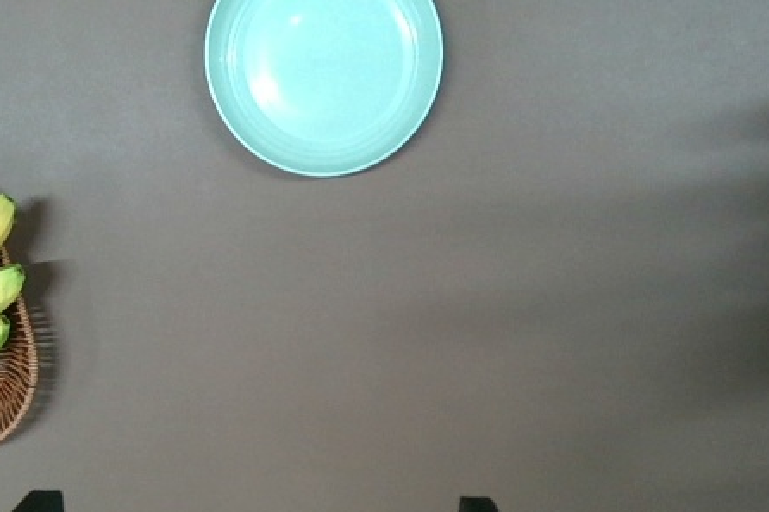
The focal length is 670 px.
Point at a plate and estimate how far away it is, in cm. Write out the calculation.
Position in the image: (323, 30)
Opposite edges: (206, 52), (442, 52)
Span in pixels = 442 − 206 = 236 px
Physical span ≈ 19.8 cm
Distance from the camera = focal length × physical span ÷ span in pixels = 670 × 19.8 ÷ 236 = 56.2 cm
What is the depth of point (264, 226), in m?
0.608
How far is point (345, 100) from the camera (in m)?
0.581
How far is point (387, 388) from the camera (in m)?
0.635
